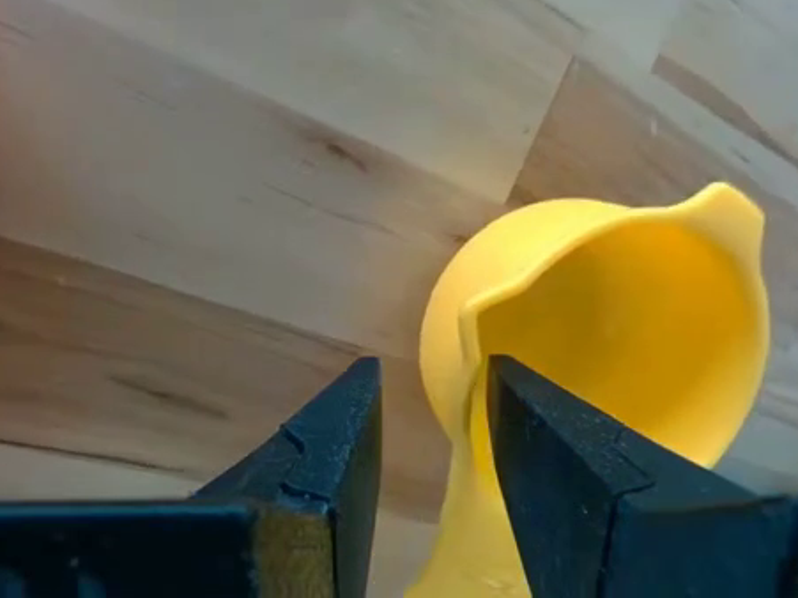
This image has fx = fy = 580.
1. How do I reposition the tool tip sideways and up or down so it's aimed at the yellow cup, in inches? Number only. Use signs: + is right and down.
[1.7, -0.1]
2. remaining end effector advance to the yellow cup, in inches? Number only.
1.5
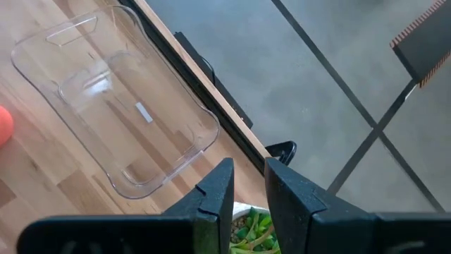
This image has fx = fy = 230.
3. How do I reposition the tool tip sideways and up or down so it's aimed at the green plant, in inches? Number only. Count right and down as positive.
[0.9, 7.0]
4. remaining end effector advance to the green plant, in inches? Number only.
5.3
